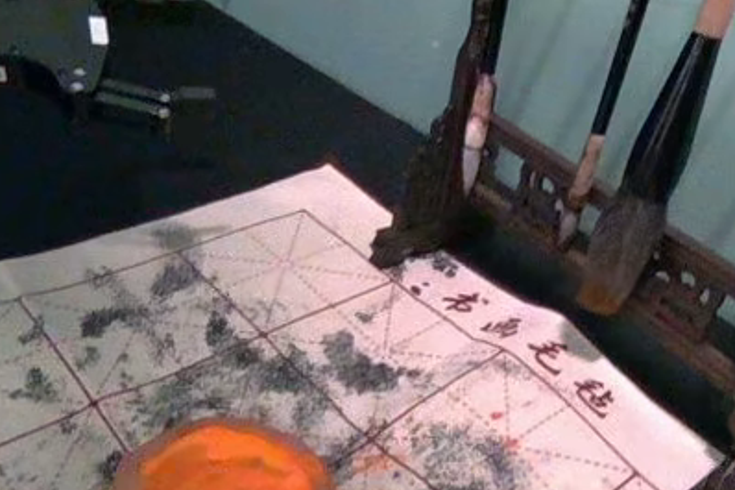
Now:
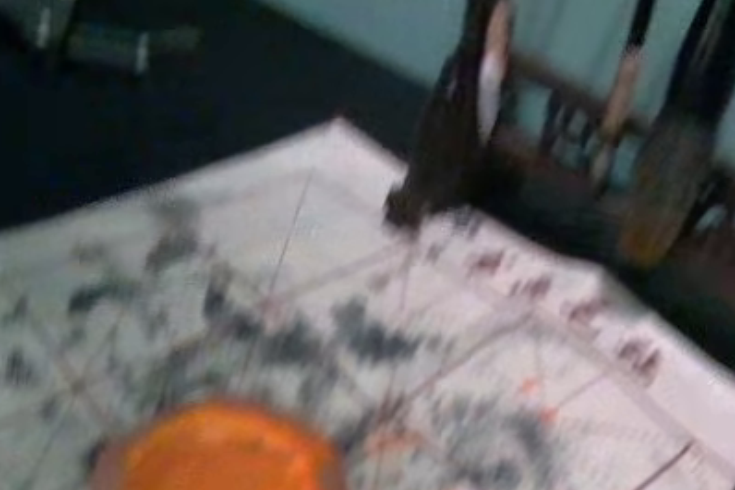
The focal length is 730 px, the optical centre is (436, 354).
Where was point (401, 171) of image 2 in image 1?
[387, 216]
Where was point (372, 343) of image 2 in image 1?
[358, 372]
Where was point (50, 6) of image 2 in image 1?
[84, 62]
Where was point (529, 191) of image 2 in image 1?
[501, 238]
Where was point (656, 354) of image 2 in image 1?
[607, 394]
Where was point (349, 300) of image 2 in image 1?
[338, 333]
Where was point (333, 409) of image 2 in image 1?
[324, 431]
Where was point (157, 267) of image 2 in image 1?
[163, 296]
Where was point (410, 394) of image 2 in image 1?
[393, 420]
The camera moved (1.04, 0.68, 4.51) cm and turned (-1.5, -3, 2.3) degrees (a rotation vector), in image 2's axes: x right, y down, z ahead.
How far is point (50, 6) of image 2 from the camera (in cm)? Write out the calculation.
Match in image 1: (84, 62)
Lens distortion: small
With the camera's turn undone = (84, 62) rotated by (1.5, 3, -2.3) degrees = (115, 60)
Shift in x = 115 − 50 = 65 px
Pixels from centre = 115 − 436 = -321 px
Depth = (focal length × move right − pixels from centre × move ahead) ÷ shift = (730 × 1.04 − (-321) × 4.51) ÷ 65 = (759.2 − (-1447.71)) ÷ 65 = 2206.91 ÷ 65 = 34.0 cm
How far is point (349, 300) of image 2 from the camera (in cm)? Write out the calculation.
Match in image 1: (338, 333)
Lens distortion: small
With the camera's turn undone = (338, 333) rotated by (1.5, 3, -2.3) degrees = (375, 317)
Shift in x = 375 − 349 = 26 px
Pixels from centre = 375 − 436 = -61 px
Depth = (focal length × move right − pixels from centre × move ahead) ÷ shift = (730 × 1.04 − (-61) × 4.51) ÷ 26 = (759.2 − (-275.11)) ÷ 26 = 1034.31 ÷ 26 = 39.8 cm
